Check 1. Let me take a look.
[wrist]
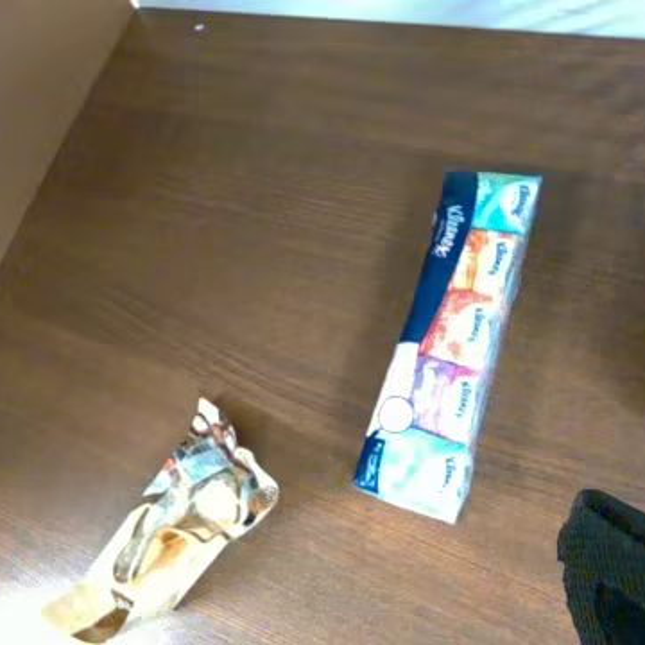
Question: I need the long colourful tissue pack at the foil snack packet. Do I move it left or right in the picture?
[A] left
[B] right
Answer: A

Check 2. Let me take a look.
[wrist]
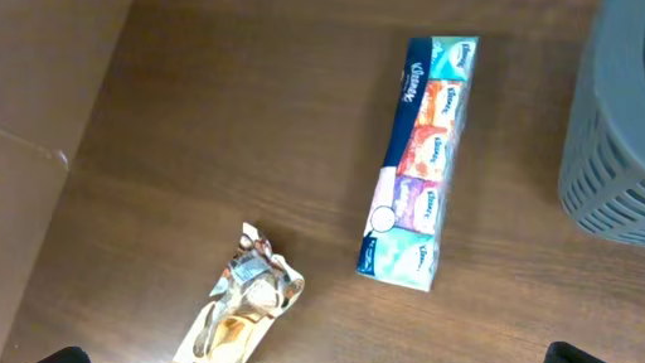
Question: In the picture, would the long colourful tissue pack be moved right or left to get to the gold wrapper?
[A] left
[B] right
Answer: A

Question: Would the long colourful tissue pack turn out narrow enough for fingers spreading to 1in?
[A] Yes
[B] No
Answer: B

